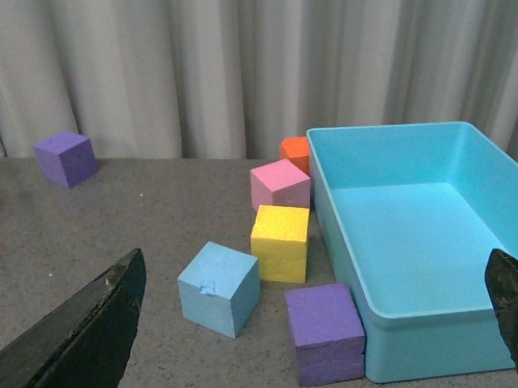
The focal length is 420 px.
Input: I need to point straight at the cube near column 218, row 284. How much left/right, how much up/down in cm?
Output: 6 centimetres left, then 22 centimetres down
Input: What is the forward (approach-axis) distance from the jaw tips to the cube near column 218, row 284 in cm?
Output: 21 centimetres
